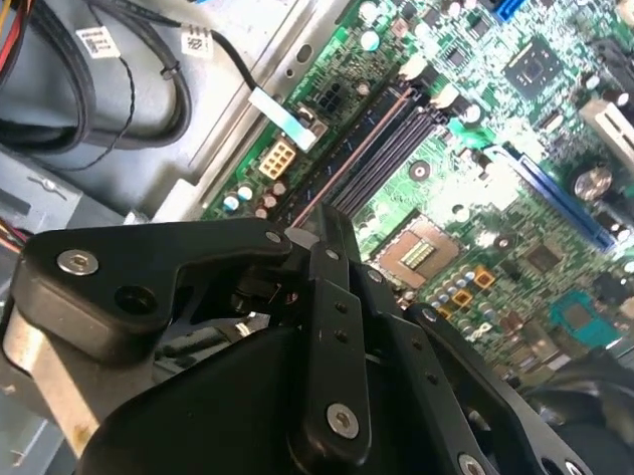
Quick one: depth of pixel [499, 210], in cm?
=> 23.3 centimetres from the camera.
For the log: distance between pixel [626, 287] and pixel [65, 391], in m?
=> 0.299 metres or so.
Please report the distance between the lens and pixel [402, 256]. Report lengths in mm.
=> Its depth is about 246 millimetres.
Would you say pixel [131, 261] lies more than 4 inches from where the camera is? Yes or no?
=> no
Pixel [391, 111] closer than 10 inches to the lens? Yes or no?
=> yes
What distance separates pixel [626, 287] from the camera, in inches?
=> Looks like 9.8 inches.
